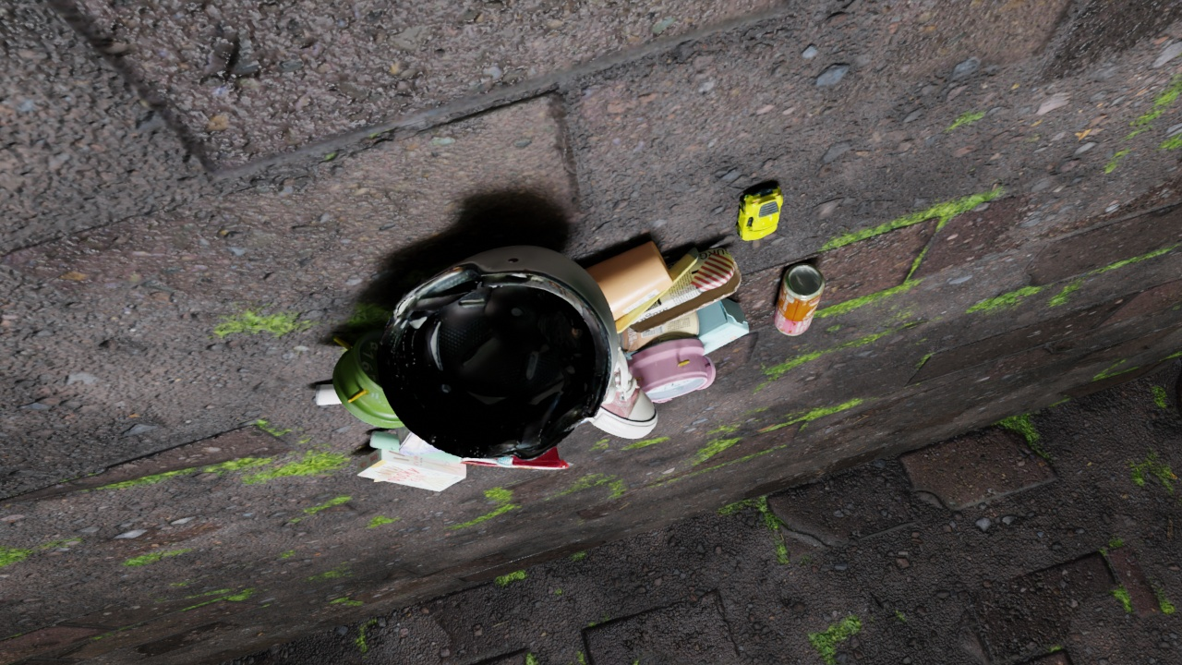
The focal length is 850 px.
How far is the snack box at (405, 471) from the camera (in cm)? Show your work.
Opposite edges: (361, 461), (464, 478)
Physical span ≈ 17.1 cm
Span in pixels = √((464 - 361)² + (478 - 461)²) = 104 px
Depth = focal length × physical span / span in pixels = 850 × 17.1 / 104 = 139.8 cm
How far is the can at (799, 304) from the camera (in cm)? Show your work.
Opposite edges: (810, 264), (783, 334)
Physical span ≈ 10.9 cm
Span in pixels = √((810 - 783)² + (334 - 264)²) = 75 px
Depth = focal length × physical span / span in pixels = 850 × 10.9 / 75 = 123.5 cm
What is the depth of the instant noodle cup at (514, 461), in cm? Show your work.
Opposite edges: (462, 461), (566, 461)
Physical span ≈ 17.3 cm
Span in pixels = 566 - 462 = 104 px
Depth = focal length × physical span / span in pixels = 850 × 17.3 / 104 = 141.4 cm
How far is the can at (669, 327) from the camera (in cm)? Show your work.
Opposite edges: (622, 343), (699, 321)
Physical span ≈ 11.0 cm
Span in pixels = √((699 - 622)² + (343 - 321)²) = 80 px
Depth = focal length × physical span / span in pixels = 850 × 11.0 / 80 = 116.9 cm
